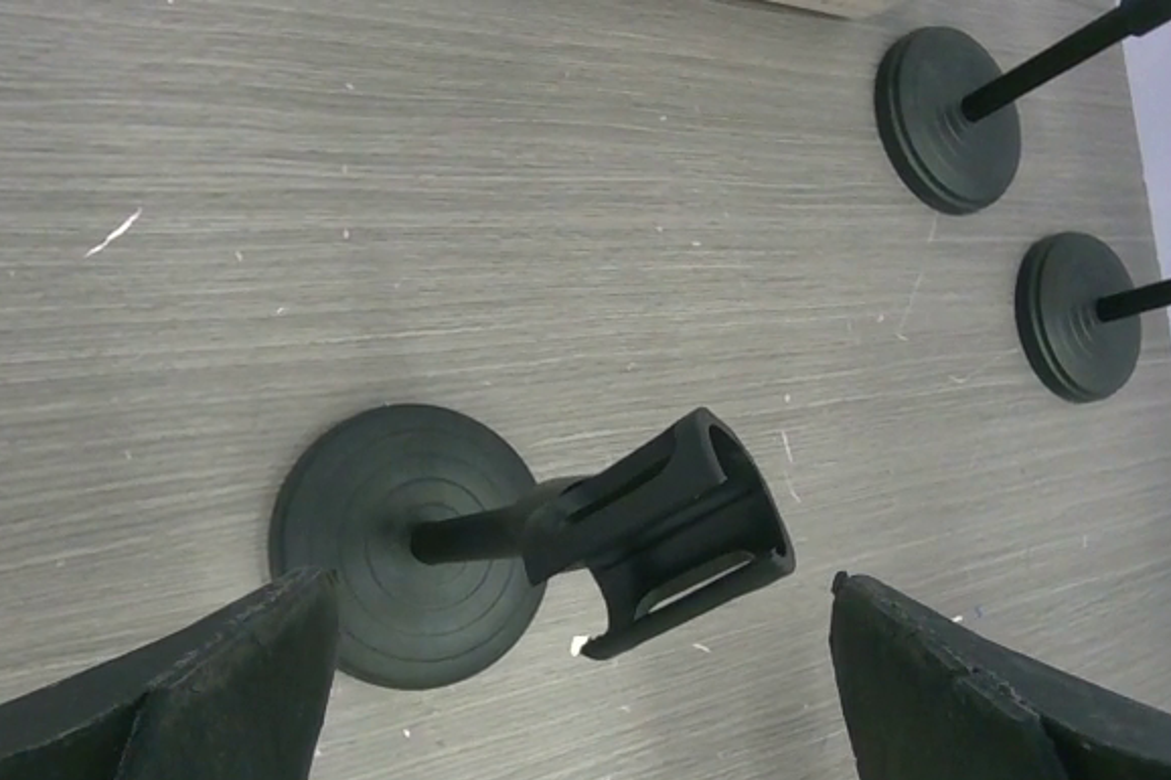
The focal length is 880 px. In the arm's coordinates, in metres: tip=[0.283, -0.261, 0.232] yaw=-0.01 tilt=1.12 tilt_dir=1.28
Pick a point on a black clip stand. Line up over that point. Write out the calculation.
Black clip stand: pixel (416, 507)
Going straight down, the gripper lands at: (312, 621)
Error right in the picture ≈ 0.032 m
Error up in the picture ≈ 0.043 m
Picture right, in the arm's axes = (cos(yaw), sin(yaw)) = (cos(-0.01), sin(-0.01)) = (1.000, -0.010)
Picture up, in the arm's axes = (-sin(yaw), cos(yaw)) = (0.010, 1.000)
Move = error right * picture right + error up * picture up = 0.032 * (1.000, -0.010) + 0.043 * (0.010, 1.000) = (0.032, 0.043) m
Target = tip + move = (0.283, -0.261) + (0.032, 0.043) = (0.315, -0.218) m
Length of the move = sqrt(0.032^2 + 0.043^2) = 0.054 m
Already lined up (within 0.02 m)? 0.054 >= 0.02, so no
